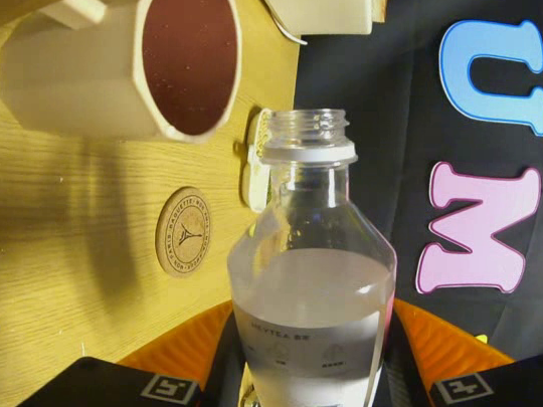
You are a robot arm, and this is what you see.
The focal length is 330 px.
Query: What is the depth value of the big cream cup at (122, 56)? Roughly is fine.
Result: 0.08 meters
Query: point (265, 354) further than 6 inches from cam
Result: nope
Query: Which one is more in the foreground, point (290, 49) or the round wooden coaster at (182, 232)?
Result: the round wooden coaster at (182, 232)
